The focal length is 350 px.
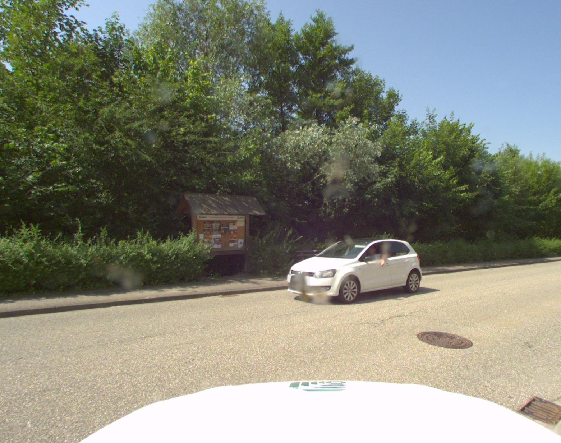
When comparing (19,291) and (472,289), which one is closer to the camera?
(19,291)

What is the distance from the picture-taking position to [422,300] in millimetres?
7790

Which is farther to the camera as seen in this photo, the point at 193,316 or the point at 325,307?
the point at 325,307

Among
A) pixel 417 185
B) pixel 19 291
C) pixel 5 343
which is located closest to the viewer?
pixel 5 343

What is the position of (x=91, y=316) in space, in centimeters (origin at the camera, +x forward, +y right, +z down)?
(642, -331, 168)

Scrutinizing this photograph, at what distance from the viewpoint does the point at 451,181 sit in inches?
720

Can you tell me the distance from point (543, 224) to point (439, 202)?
20.9 meters

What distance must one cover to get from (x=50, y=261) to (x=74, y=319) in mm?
2518

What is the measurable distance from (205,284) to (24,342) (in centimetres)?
510

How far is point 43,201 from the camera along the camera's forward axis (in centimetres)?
1043

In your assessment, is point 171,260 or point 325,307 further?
point 171,260

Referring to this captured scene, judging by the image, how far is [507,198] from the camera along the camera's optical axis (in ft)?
78.6

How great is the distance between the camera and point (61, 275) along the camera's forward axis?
27.0 feet

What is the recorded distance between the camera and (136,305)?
24.0 ft

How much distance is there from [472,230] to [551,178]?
15.8 meters

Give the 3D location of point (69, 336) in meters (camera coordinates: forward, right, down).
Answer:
(5.04, -2.91, 1.60)

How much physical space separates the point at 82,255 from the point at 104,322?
317cm

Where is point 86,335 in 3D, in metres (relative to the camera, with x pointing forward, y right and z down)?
(5.11, -2.72, 1.60)

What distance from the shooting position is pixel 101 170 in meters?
10.7

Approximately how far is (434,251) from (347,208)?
490 centimetres

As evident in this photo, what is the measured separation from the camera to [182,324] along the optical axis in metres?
5.72

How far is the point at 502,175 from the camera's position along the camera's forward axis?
2573 centimetres

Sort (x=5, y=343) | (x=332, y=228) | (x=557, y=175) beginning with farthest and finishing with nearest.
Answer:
(x=557, y=175) → (x=332, y=228) → (x=5, y=343)
